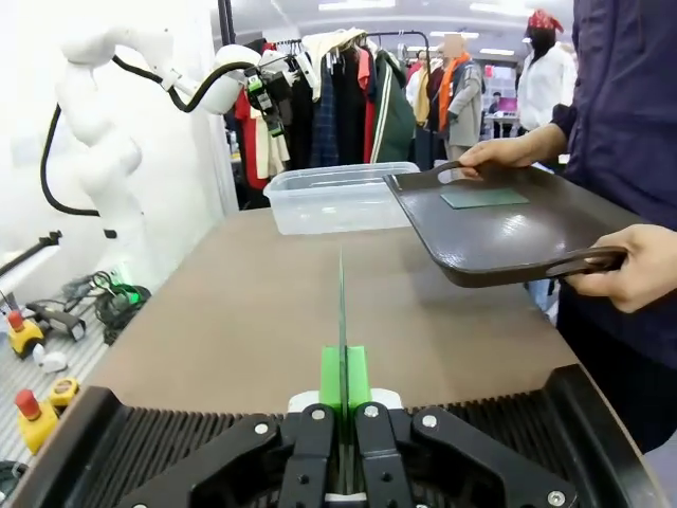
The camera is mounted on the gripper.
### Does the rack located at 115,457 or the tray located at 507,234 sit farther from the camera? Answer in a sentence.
The tray is further away.

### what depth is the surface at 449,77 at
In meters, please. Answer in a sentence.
It's about 2.80 meters away.

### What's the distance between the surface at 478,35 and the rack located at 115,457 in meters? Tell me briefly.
6.14 meters

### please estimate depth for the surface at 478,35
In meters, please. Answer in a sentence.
It's 4.73 meters away.

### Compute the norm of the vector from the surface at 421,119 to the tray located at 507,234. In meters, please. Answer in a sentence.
I'd say 3.10 meters.

